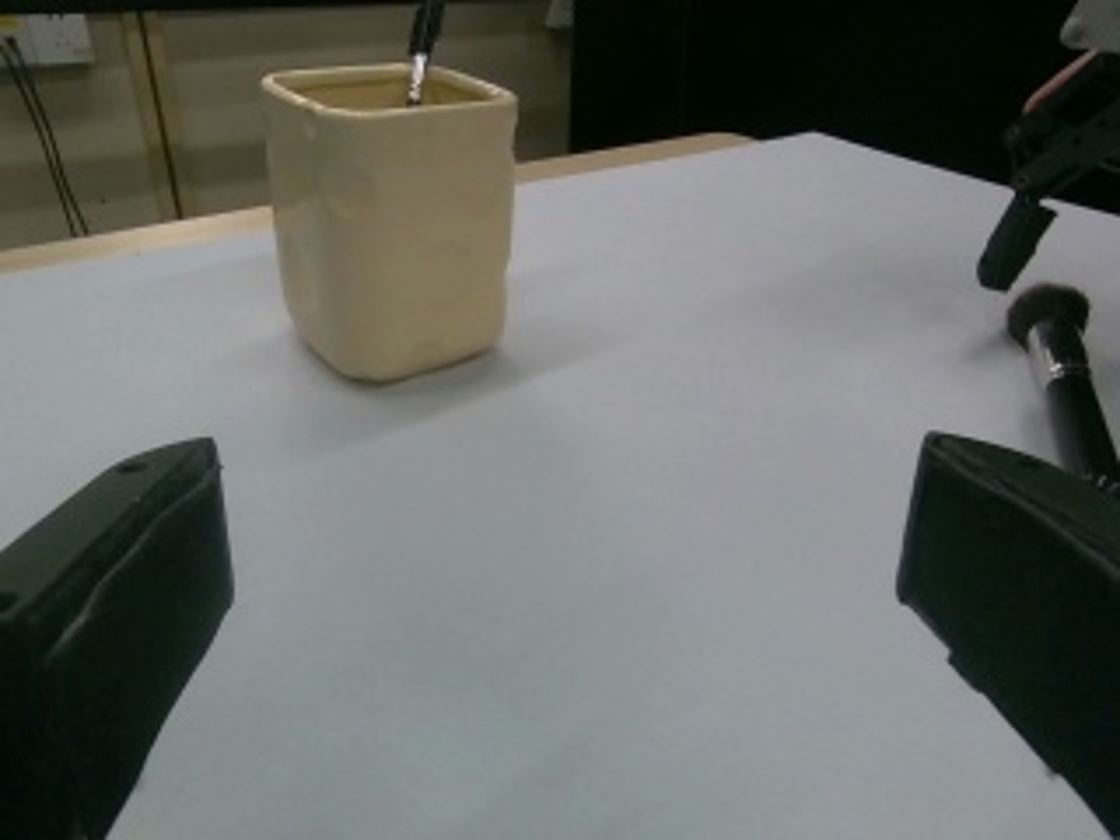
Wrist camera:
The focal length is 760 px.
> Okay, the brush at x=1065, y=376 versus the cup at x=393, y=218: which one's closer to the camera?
The cup.
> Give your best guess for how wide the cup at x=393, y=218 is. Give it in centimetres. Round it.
Approximately 9 cm.
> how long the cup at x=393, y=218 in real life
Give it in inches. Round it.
Approximately 5 in.
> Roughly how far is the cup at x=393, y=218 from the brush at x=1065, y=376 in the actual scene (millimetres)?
Approximately 284 mm.
